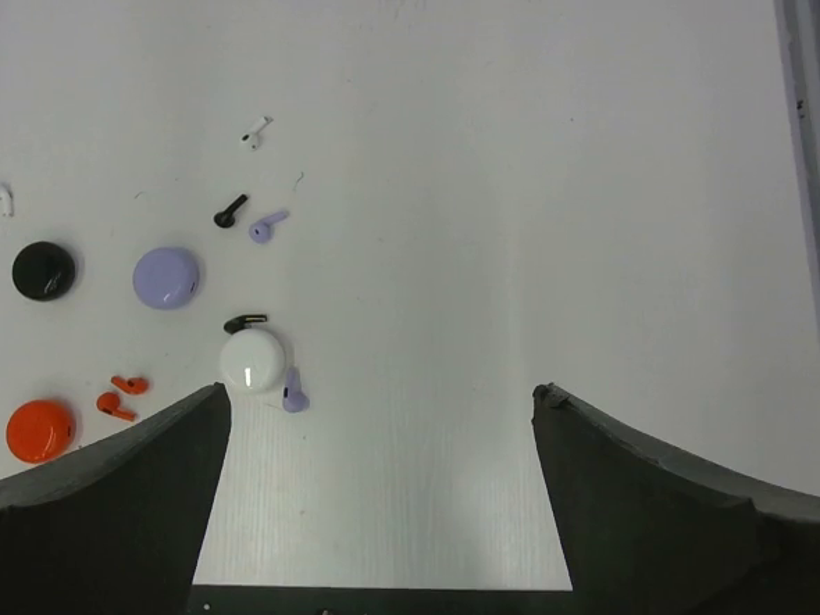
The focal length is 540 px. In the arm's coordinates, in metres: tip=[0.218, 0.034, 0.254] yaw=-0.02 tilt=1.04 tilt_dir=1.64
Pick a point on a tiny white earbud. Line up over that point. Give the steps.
Tiny white earbud: pixel (252, 139)
Going straight down, the gripper lands at: (429, 407)
Offset right in the picture: about -0.140 m
Offset up in the picture: about 0.214 m
Picture right, in the arm's axes = (cos(yaw), sin(yaw)) = (cos(-0.02), sin(-0.02)) = (1.000, -0.020)
Picture up, in the arm's axes = (-sin(yaw), cos(yaw)) = (0.020, 1.000)
Move = offset right * picture right + offset up * picture up = -0.140 * (1.000, -0.020) + 0.214 * (0.020, 1.000) = (-0.136, 0.217) m
New position = tip + move = (0.218, 0.034) + (-0.136, 0.217) = (0.082, 0.251) m
Distance to move = sqrt((-0.136)^2 + 0.217^2) = 0.256 m
Lined up before moving (within 0.02 m)? 0.256 >= 0.02, so no
